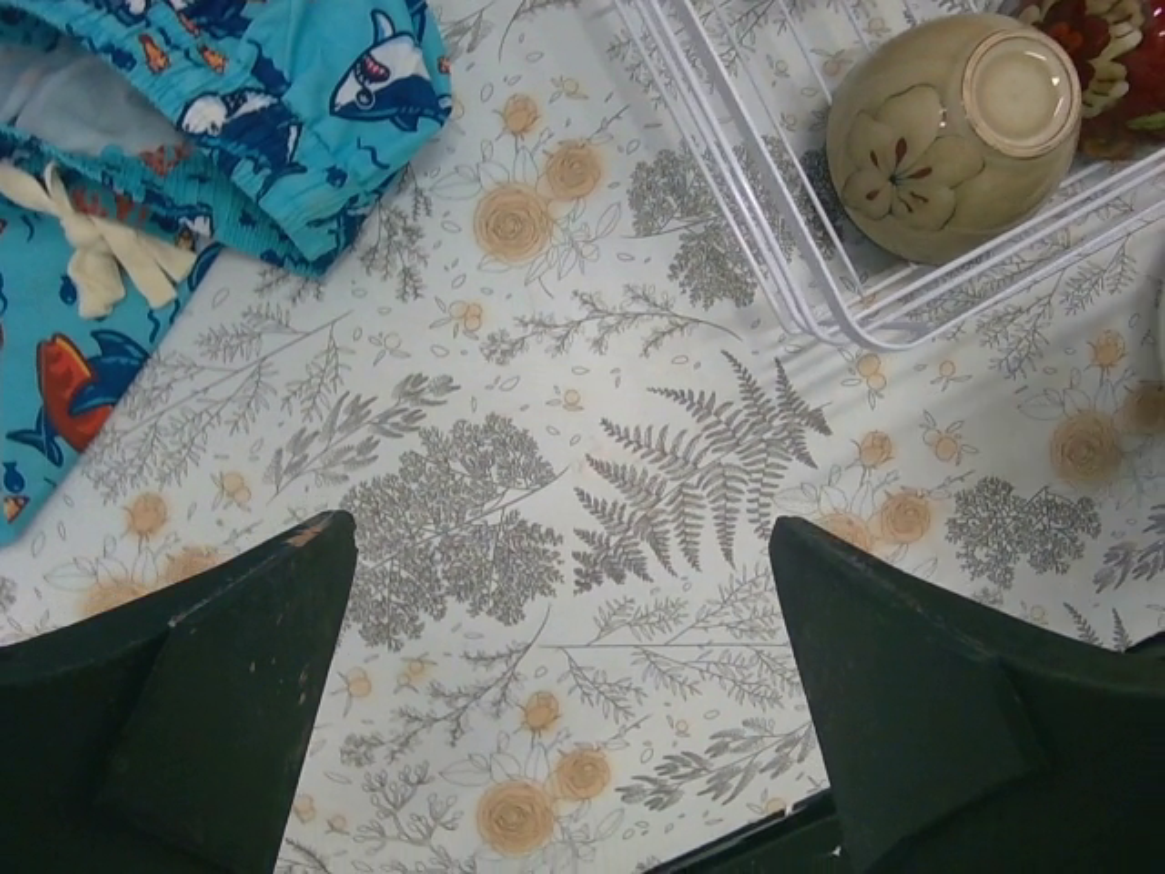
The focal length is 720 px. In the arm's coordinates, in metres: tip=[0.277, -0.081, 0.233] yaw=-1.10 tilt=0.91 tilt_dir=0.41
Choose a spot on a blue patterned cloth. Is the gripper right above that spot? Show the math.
Blue patterned cloth: pixel (297, 132)
Going straight down, the gripper lands at: (535, 491)
Error right in the picture ≈ -0.107 m
Error up in the picture ≈ 0.160 m
Picture right, in the arm's axes = (cos(yaw), sin(yaw)) = (cos(-1.10), sin(-1.10)) = (0.454, -0.891)
Picture up, in the arm's axes = (-sin(yaw), cos(yaw)) = (0.891, 0.454)
Move = error right * picture right + error up * picture up = -0.107 * (0.454, -0.891) + 0.160 * (0.891, 0.454) = (0.094, 0.168) m
Target = tip + move = (0.277, -0.081) + (0.094, 0.168) = (0.371, 0.087) m
Distance to move = sqrt(0.094^2 + 0.168^2) = 0.193 m
Lined up (within 0.02 m)? 0.193 >= 0.02, so no
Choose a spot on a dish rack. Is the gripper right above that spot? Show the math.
Dish rack: pixel (730, 64)
Going straight down, the gripper lands at: (535, 491)
Error right in the picture ≈ 0.100 m
Error up in the picture ≈ 0.219 m
Picture right, in the arm's axes = (cos(yaw), sin(yaw)) = (cos(-1.10), sin(-1.10)) = (0.454, -0.891)
Picture up, in the arm's axes = (-sin(yaw), cos(yaw)) = (0.891, 0.454)
Move = error right * picture right + error up * picture up = 0.100 * (0.454, -0.891) + 0.219 * (0.891, 0.454) = (0.241, 0.010) m
Target = tip + move = (0.277, -0.081) + (0.241, 0.010) = (0.518, -0.071) m
Distance to move = sqrt(0.241^2 + 0.010^2) = 0.241 m
Lined up (within 0.02 m)? 0.241 >= 0.02, so no
